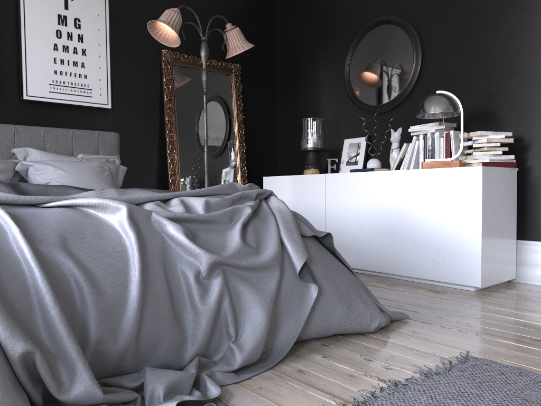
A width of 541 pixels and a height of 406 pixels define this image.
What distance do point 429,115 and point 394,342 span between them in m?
2.13

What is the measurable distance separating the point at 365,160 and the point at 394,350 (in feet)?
9.36

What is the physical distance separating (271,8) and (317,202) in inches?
109

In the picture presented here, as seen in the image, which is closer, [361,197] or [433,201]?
[433,201]

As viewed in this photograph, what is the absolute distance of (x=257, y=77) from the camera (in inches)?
222

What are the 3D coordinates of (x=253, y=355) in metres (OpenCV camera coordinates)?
(-0.07, 0.57, 1.87)

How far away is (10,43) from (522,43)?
4142 millimetres

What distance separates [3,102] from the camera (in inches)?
155

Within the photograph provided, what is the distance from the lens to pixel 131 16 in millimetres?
4615

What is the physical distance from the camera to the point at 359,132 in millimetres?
4845

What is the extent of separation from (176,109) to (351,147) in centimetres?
186

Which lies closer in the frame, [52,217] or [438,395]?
[438,395]

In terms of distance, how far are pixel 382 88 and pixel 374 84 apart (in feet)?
0.33

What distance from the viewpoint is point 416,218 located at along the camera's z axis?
3616mm

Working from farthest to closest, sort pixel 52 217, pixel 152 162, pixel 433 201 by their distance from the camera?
pixel 152 162 → pixel 433 201 → pixel 52 217

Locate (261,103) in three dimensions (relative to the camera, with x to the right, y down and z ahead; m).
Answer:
(-0.11, -1.32, 5.68)

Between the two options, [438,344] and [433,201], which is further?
[433,201]

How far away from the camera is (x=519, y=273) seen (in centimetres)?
363

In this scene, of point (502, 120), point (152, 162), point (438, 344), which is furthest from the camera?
point (152, 162)

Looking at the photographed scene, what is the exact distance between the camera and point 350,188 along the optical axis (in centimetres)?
412

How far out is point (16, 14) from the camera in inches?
157

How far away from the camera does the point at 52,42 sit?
4.11 m

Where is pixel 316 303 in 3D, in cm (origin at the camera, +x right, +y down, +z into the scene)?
(22, 43, 222)
